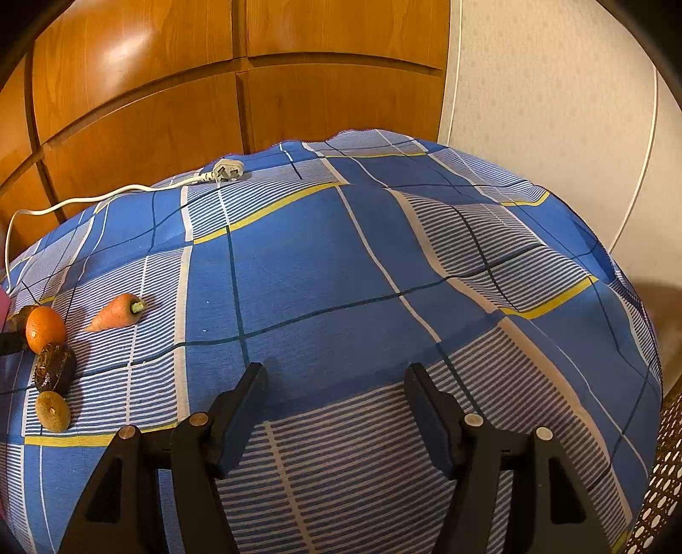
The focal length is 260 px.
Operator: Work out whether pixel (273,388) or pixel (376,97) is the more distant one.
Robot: The farther one is pixel (376,97).
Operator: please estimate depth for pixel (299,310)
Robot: It's roughly 14.7 cm from the lens.
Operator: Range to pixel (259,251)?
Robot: I'd estimate 18.3 cm.
